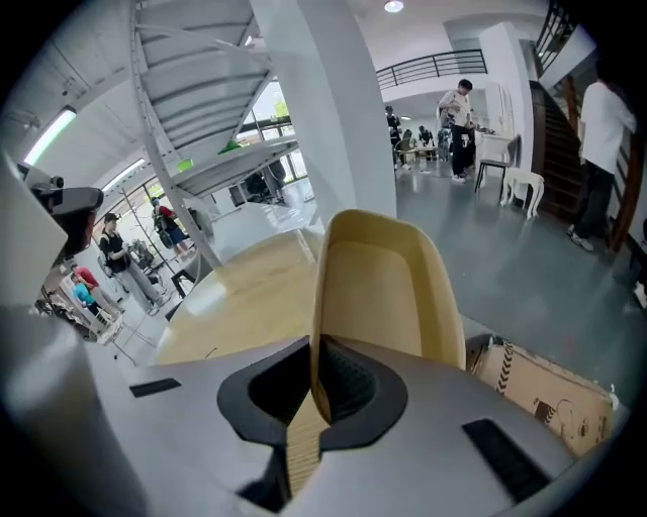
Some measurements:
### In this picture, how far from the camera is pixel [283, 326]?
about 22.6 centimeters

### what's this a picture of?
a gripper's view of its black-tipped jaws around a yellowish tray-like object over a round wooden table, with people in a big room behind.

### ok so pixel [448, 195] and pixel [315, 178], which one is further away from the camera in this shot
pixel [448, 195]

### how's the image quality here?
it's bright but a bit soft, with fisheye distortion and dark corners.

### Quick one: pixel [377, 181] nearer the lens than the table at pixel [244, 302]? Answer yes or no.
no

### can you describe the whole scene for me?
a grey gripper with black fingertips is at a tan, tray-shaped object above a light wooden table, with a cardboard box off to the right. behind it is a bright indoor space with a white pillar, a grey-green floor and stairs. several people are standing around on both sides.

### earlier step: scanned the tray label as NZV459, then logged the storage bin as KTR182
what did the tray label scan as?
it scanned as NZV459

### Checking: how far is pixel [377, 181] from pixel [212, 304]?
about 61.0 centimeters

